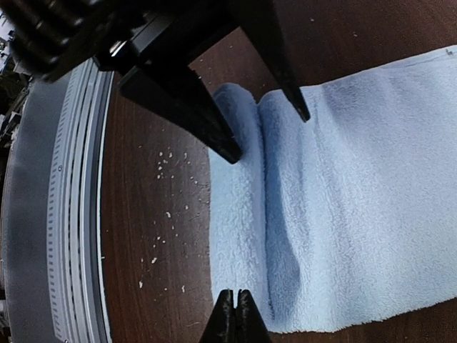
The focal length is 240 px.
Give the distance from the end effector fingertips to the towel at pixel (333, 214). (in centimetres) No need to be exact. -> About 9 centimeters from the towel.
